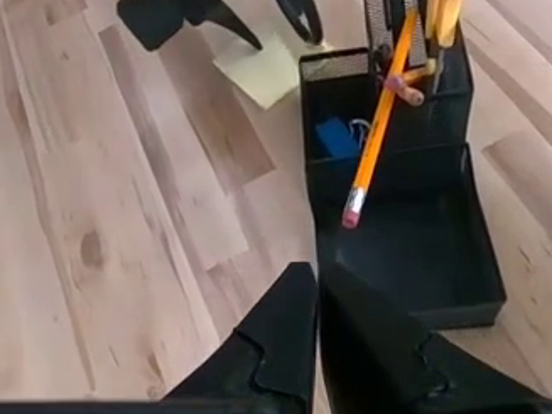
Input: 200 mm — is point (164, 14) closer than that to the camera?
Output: No.
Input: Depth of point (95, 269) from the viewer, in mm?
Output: 399 mm.
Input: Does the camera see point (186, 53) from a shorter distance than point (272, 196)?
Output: No.
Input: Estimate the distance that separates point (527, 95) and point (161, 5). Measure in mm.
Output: 270 mm.
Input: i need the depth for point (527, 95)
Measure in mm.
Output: 399 mm.
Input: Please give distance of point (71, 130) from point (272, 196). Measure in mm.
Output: 192 mm.
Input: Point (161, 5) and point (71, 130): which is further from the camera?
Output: Point (71, 130).
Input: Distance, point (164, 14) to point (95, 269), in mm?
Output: 188 mm.
